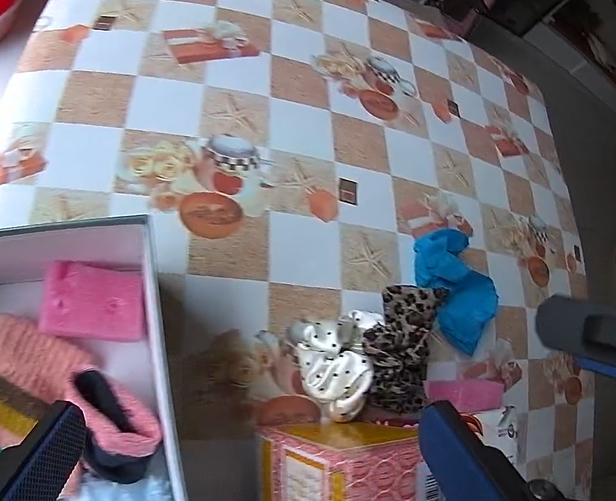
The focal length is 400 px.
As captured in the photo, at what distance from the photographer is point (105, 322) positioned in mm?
233

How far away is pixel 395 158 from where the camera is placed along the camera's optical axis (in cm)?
42.1

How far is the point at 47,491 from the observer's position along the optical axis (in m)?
0.069

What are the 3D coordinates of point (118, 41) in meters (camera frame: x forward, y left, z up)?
(0.332, 0.181, 0.219)

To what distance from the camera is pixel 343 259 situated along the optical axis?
35.5cm

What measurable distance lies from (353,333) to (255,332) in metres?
0.076

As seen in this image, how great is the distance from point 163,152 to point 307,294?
172 millimetres

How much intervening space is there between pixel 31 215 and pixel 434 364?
381 millimetres

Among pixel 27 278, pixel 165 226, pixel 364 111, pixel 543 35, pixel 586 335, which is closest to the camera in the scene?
pixel 586 335

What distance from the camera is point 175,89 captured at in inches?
13.42

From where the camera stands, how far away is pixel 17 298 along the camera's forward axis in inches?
9.17

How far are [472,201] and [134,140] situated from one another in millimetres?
376

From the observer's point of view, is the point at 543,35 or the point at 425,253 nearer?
the point at 425,253

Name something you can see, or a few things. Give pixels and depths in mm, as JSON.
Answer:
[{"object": "dark-lined pink cuff", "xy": [119, 426], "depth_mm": 195}, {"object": "leopard scrunchie", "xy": [404, 355], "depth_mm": 288}, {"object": "white box", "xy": [158, 342], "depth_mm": 184}, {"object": "striped pink knit", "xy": [2, 400], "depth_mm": 179}]

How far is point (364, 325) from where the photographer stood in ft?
1.044

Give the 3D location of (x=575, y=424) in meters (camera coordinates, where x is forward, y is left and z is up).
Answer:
(0.437, -0.396, -0.230)

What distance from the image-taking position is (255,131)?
36.0 cm

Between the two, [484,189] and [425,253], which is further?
[484,189]
